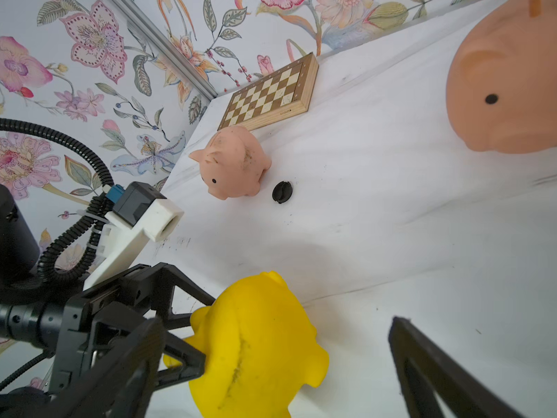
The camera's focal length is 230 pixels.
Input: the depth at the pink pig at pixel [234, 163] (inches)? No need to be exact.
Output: Somewhere near 14 inches.
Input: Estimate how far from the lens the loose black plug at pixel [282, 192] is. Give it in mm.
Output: Roughly 373 millimeters from the viewpoint.
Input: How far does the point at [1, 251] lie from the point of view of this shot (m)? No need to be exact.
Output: Around 0.16 meters.
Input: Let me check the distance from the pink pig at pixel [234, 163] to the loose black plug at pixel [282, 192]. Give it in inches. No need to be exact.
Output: Somewhere around 3 inches.
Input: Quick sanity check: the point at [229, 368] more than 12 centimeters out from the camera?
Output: yes
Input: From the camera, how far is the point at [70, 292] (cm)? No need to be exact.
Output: 19 centimeters, roughly.
